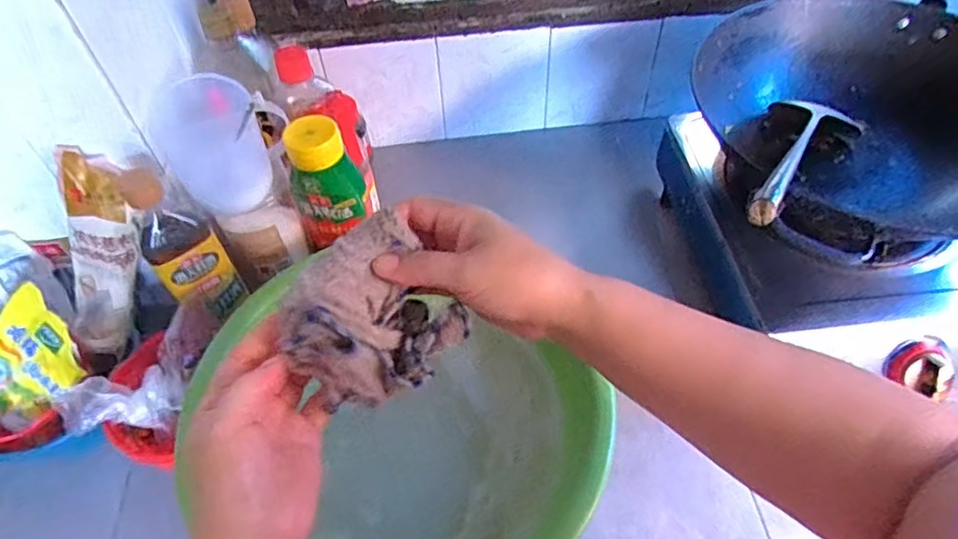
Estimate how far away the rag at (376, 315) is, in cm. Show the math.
Endpoints: (280, 341), (421, 243)
Real size ≈ 10.3 cm
Size in pixels = √((421 − 280)² + (341 − 243)²) = 172 px
Focal length ≈ 590 px
Depth = focal length × real size / size in pixels = 590 × 10.3 / 172 = 35.3 cm
